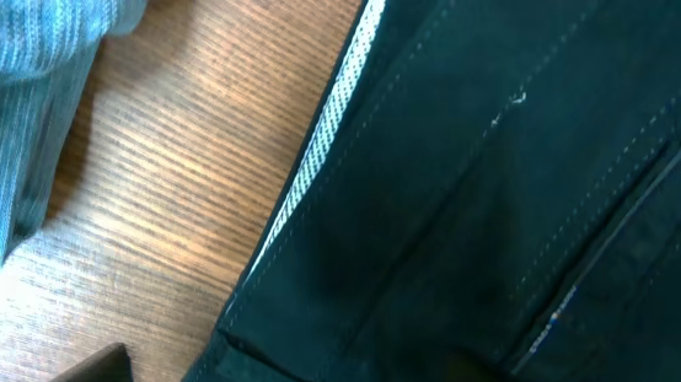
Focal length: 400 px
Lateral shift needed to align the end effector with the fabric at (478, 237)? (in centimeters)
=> 6.8 cm to the right
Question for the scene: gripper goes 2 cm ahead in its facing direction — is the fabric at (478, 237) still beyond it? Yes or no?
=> yes
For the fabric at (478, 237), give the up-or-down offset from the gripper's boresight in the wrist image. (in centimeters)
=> 0.5 cm up
